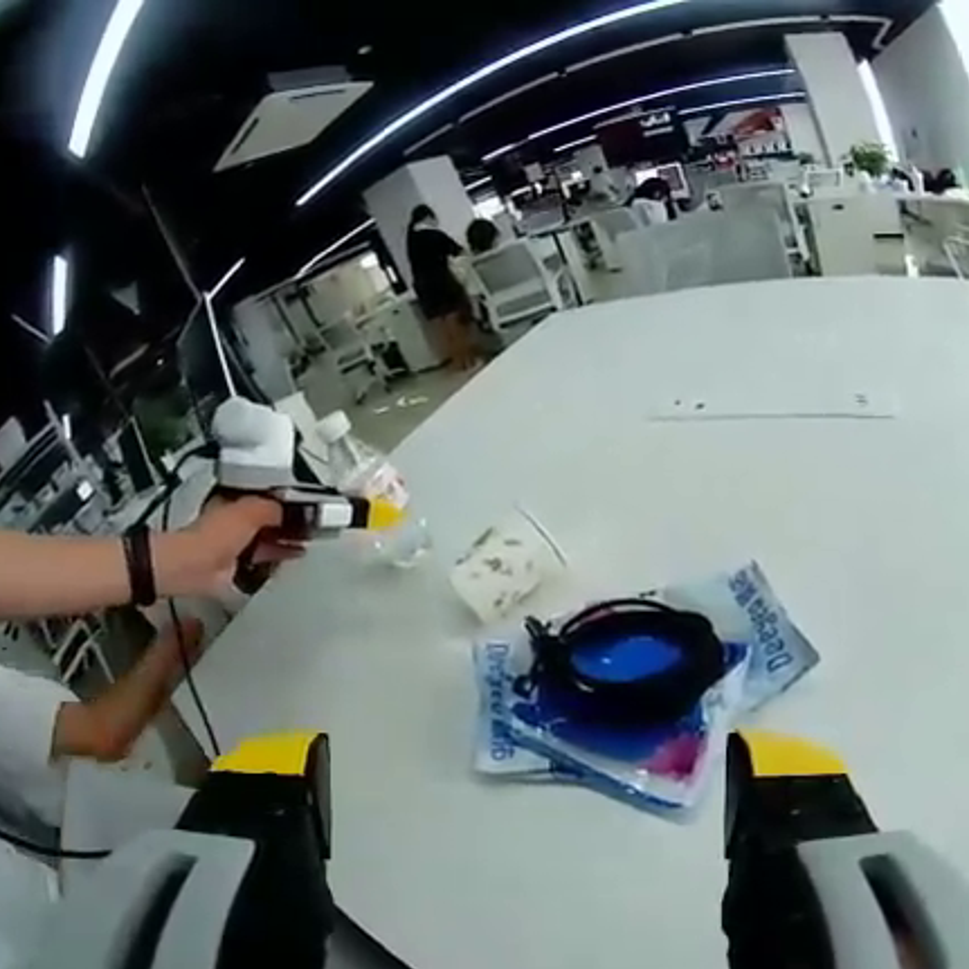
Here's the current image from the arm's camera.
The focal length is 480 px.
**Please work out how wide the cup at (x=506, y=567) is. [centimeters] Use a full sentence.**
The real width of the cup at (x=506, y=567) is roughly 8.2 cm.

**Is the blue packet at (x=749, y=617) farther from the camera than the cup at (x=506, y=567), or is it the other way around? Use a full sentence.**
Ranking the blue packet at (x=749, y=617) and the cup at (x=506, y=567) by depth, the farther comes out as the cup.

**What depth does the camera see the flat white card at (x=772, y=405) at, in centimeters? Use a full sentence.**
The estimated depth of the flat white card at (x=772, y=405) from the camera is 47.5 cm.

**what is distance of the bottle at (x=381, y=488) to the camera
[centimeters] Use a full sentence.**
From where the picture was taken, the bottle at (x=381, y=488) is about 45.0 cm away.

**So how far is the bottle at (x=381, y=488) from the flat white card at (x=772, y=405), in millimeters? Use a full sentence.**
The direct distance between the bottle at (x=381, y=488) and the flat white card at (x=772, y=405) works out to 436 mm.

